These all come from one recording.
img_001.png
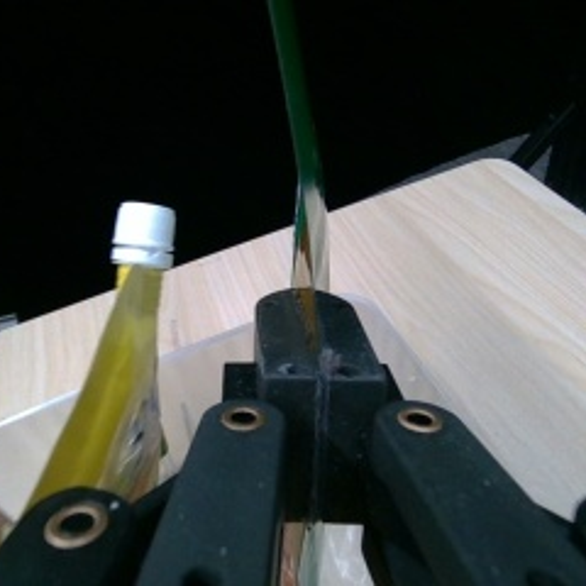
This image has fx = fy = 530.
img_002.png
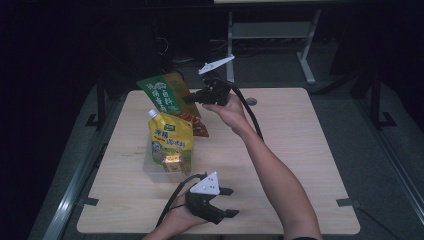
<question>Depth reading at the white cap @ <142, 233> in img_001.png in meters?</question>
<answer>The white cap @ <142, 233> in img_001.png sits about 0.180 m away.</answer>
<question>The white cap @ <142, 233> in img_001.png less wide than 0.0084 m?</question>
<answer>no</answer>
